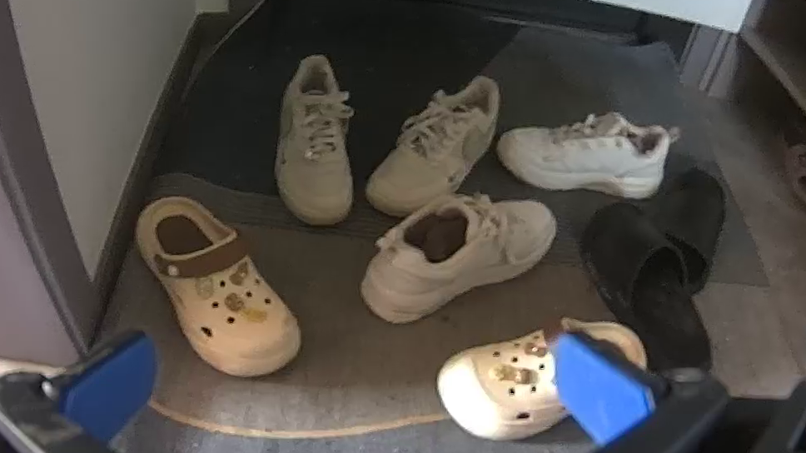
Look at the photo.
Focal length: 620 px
1. Would moving the shoe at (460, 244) a bit to the left, as the camera sees it, bring it sideways closer to the white chunky sneaker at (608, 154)?
no
2. Which of the shoe or the white chunky sneaker could be slid left, as the camera sees it, without getting any closer to the other?
the shoe
3. In a top-to-bottom list of what's in the photo, would the white chunky sneaker be placed ahead of the shoe?
yes
